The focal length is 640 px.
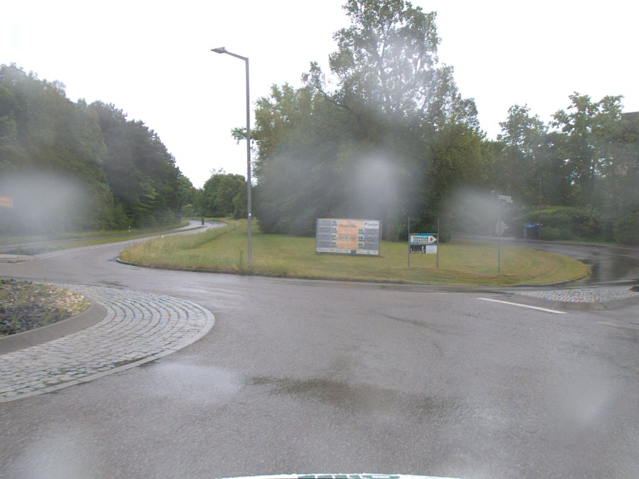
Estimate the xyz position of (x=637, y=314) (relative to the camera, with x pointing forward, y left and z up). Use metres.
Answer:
(13.51, -6.63, -1.49)

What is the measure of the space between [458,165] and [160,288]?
48.4 metres

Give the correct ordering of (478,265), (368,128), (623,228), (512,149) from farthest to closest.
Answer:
(512,149), (368,128), (623,228), (478,265)

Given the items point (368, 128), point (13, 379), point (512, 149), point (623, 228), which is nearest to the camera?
point (13, 379)

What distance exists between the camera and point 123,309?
42.3ft

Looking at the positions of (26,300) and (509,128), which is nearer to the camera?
(26,300)

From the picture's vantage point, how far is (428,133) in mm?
65302

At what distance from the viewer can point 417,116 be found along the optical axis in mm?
58595

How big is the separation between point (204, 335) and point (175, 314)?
2.69 m

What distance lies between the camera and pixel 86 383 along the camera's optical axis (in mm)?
6359

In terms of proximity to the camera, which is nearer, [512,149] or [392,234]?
[392,234]

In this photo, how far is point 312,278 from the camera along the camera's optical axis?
23725 millimetres

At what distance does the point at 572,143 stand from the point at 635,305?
63894 mm

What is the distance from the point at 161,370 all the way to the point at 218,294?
908cm

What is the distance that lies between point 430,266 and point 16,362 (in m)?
22.1

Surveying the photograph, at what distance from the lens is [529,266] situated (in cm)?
3255

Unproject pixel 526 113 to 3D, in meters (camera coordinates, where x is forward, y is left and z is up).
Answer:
(76.73, -24.60, 14.26)

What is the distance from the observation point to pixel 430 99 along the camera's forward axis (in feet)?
186

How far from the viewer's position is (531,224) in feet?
224

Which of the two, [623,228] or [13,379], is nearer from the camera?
[13,379]

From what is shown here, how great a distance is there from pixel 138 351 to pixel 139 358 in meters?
0.66

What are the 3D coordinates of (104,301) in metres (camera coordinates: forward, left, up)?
(14.30, 4.77, -1.32)

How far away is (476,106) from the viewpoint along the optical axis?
61019 millimetres
